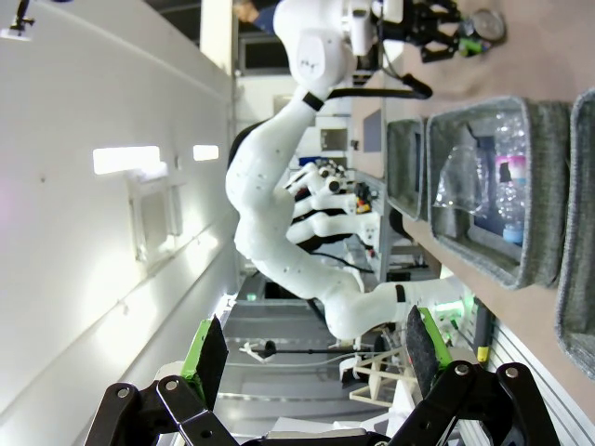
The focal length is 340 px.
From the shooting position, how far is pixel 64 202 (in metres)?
1.765

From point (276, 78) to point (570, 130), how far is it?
6.429 m

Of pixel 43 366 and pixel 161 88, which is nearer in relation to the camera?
pixel 43 366

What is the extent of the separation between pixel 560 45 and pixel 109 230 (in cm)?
264.6

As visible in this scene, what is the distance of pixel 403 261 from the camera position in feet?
7.833

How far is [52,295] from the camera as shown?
5.281 feet

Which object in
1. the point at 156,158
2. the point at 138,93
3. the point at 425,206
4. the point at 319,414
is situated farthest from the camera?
the point at 319,414

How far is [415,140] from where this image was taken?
85.5cm

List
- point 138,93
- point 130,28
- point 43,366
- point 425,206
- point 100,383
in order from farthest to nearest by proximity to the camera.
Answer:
point 138,93 → point 130,28 → point 100,383 → point 43,366 → point 425,206

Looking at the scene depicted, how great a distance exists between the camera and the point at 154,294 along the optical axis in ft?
9.586

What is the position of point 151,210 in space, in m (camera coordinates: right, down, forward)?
(-1.356, -0.199, 2.993)

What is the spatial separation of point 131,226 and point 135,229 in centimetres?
6.5

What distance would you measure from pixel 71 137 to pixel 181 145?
6.614 ft

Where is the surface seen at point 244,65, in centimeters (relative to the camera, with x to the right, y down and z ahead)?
(-97.8, -318.0, 594.7)

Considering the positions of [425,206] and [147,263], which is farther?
[147,263]

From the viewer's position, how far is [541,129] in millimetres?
275

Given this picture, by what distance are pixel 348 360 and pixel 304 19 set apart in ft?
11.997

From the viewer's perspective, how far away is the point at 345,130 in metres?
6.348

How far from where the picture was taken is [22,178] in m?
1.375

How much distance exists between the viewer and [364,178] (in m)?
2.323

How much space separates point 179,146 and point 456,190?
366.4 cm

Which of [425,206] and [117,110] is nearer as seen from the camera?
[425,206]

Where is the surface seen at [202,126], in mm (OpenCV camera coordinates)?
(-1305, -1459, 4472)
